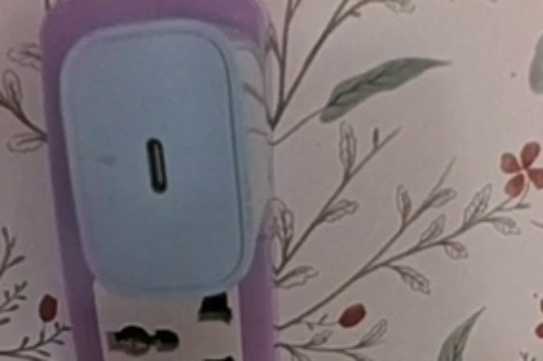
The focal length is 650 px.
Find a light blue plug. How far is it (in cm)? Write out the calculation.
Pixel: (161, 132)
Edge pixels: (69, 162), (251, 156)
Size in the image = √((251 - 69)² + (162 - 156)²) = 182 px
Real size ≈ 2.8 cm
Depth = focal length × real size / size in the image = 650 × 2.8 / 182 = 10.0 cm
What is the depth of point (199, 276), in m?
0.099
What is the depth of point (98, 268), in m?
0.099
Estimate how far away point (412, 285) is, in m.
0.180
